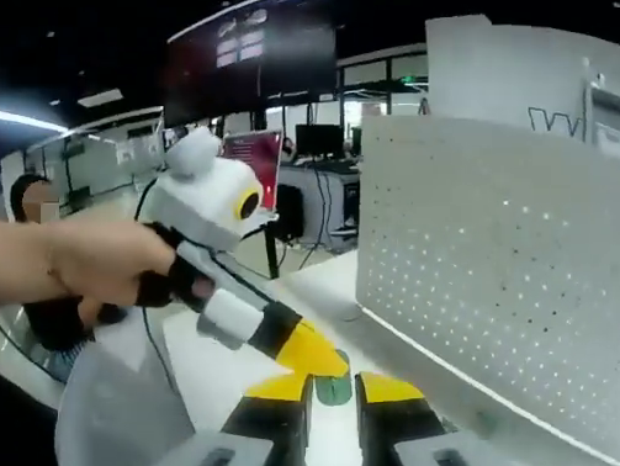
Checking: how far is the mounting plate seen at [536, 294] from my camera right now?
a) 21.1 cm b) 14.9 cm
a) 21.1 cm

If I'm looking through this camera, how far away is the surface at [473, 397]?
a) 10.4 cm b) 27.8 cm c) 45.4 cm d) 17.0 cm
b) 27.8 cm

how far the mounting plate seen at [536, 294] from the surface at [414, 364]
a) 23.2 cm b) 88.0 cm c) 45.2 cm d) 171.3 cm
a) 23.2 cm

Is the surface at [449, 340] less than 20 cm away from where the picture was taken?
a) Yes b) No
b) No

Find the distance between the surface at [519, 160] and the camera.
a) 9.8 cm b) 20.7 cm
b) 20.7 cm

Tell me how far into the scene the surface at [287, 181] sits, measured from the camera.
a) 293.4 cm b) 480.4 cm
a) 293.4 cm

